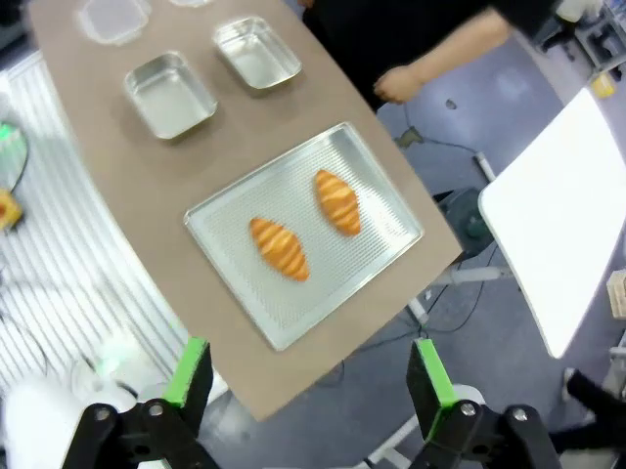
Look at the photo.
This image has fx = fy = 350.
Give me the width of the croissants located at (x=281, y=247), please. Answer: 7.3 cm
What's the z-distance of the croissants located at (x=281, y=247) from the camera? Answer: 61.6 cm
